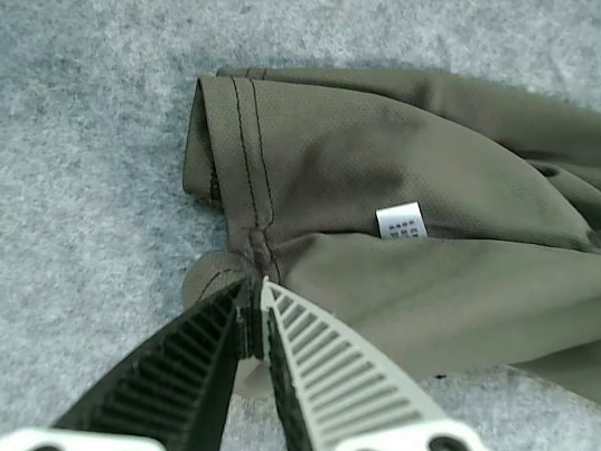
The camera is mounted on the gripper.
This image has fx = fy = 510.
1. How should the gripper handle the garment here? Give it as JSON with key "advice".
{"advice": "Pinch the cloth gently and lift slowly so the seams don't get pulled or snagged."}
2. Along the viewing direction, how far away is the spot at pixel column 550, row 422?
Approximately 253 mm
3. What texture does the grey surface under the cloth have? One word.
Speckled
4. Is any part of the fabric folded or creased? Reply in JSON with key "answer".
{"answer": "yes"}
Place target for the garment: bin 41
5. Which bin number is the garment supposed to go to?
Bin 41
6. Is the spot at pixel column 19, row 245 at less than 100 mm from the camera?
No
